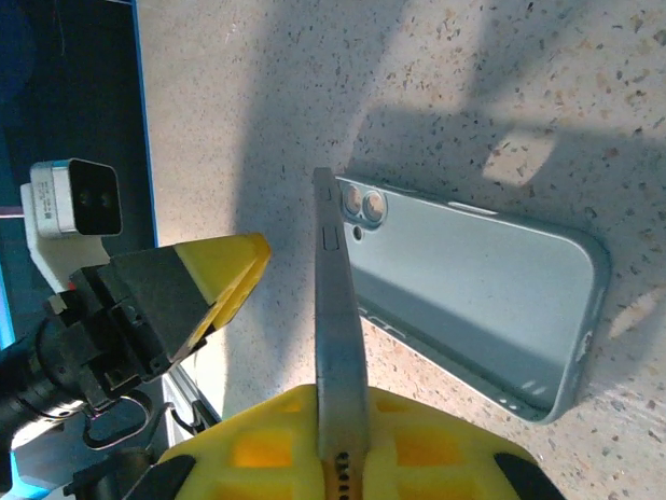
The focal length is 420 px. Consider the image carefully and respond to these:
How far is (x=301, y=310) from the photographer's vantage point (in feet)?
1.002

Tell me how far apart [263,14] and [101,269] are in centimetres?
20.6

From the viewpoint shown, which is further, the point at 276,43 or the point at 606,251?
the point at 276,43

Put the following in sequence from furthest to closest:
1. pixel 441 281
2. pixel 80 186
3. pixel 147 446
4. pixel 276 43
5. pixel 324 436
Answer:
pixel 147 446 > pixel 276 43 > pixel 80 186 > pixel 441 281 > pixel 324 436

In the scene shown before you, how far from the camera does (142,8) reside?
0.544 m

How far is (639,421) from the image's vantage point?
0.133 metres

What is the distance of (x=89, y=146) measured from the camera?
0.639 m

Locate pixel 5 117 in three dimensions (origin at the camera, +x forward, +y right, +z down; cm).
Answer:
(57.3, -44.5, -18.0)

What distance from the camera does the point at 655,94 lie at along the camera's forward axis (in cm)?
11.9

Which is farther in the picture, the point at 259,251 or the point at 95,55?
the point at 95,55

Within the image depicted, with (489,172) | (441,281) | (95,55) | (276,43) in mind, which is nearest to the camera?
(489,172)

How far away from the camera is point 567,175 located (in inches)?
5.60

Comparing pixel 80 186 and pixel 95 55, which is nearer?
pixel 80 186

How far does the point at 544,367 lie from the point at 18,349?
0.892ft

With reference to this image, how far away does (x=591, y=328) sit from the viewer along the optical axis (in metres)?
0.141

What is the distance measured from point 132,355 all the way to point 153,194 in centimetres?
52.9

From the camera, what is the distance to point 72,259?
23.0 cm

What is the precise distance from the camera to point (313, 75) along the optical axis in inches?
10.08

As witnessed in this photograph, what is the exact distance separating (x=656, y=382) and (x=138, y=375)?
0.706ft

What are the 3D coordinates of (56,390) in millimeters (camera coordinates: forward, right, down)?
(230, -152, 77)

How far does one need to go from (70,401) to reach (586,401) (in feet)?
0.835

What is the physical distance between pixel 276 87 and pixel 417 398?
220mm

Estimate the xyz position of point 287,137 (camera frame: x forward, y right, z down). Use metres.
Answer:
(0.289, -0.031, -0.077)
